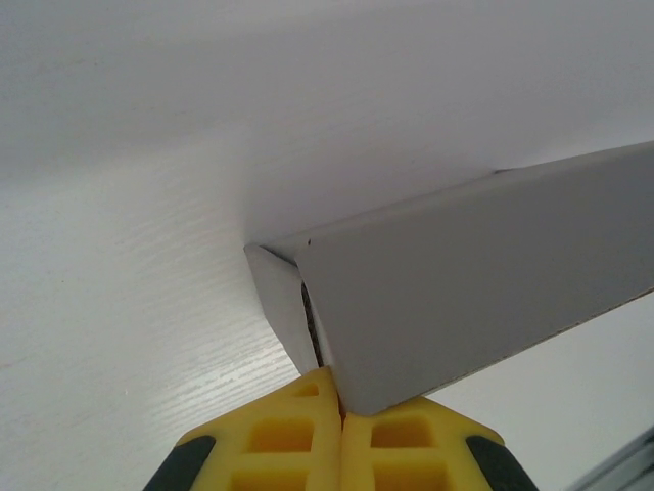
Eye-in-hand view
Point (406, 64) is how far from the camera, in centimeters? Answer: Around 20 centimeters
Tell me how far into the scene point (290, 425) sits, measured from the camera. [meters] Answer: Around 0.07 meters
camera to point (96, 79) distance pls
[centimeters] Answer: Around 15 centimeters
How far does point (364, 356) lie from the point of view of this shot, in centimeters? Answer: Around 8 centimeters
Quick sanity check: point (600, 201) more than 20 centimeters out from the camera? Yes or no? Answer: No
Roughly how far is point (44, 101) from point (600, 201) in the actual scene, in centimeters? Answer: Around 19 centimeters
